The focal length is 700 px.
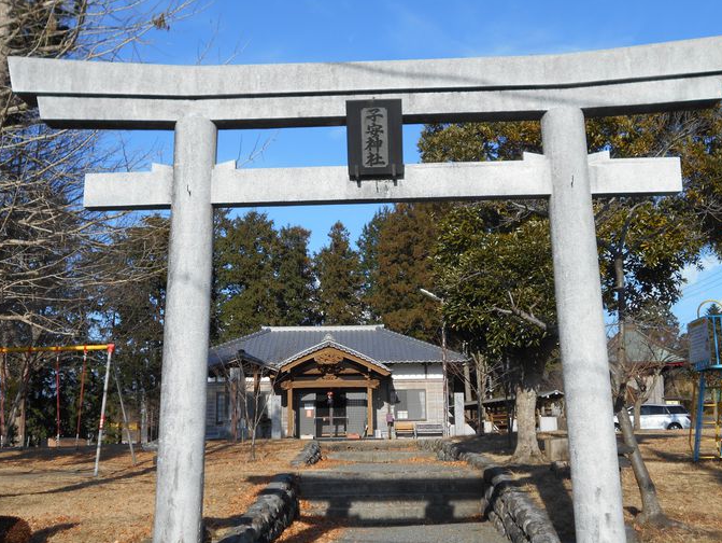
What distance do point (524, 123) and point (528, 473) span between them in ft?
23.4

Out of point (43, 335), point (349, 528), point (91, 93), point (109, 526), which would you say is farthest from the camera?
point (43, 335)

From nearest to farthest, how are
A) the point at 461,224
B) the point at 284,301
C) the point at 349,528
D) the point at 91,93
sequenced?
the point at 91,93, the point at 349,528, the point at 461,224, the point at 284,301

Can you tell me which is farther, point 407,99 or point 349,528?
point 349,528

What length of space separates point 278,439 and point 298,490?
14.0 metres

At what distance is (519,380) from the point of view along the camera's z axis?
15.7 m

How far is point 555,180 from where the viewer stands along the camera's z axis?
254 inches

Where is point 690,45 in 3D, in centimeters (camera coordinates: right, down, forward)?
(299, -205, 635)

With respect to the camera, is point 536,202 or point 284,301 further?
point 284,301

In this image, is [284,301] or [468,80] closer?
[468,80]

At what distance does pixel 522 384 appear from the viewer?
15468 millimetres

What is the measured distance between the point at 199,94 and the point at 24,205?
17.0 ft

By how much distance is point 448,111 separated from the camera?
21.5ft

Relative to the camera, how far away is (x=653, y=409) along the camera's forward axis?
98.6 feet

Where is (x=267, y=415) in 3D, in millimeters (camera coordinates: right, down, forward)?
(-3845, 5899, 28740)

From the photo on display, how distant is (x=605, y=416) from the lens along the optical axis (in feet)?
19.9

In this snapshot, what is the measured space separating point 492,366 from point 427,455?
10794mm

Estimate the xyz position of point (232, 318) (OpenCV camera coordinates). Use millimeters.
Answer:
(-7892, 2885, 43123)

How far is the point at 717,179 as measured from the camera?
1316cm

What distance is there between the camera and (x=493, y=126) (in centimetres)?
1540

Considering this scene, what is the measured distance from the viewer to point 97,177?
260 inches

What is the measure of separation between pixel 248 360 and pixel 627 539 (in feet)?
69.6

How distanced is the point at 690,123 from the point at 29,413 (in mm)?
29601
